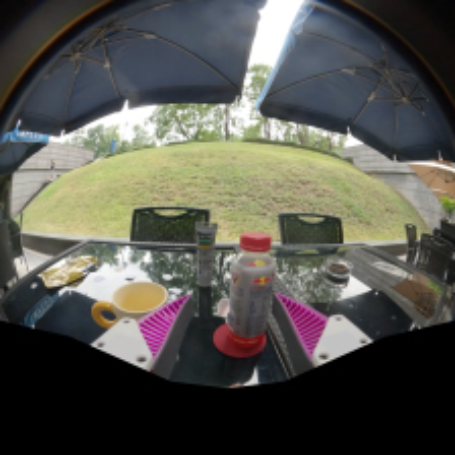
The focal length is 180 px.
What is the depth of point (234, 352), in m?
0.220
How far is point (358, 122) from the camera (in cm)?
147.5
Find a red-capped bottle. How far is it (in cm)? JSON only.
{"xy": [252, 271], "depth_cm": 21.1}
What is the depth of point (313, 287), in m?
0.433
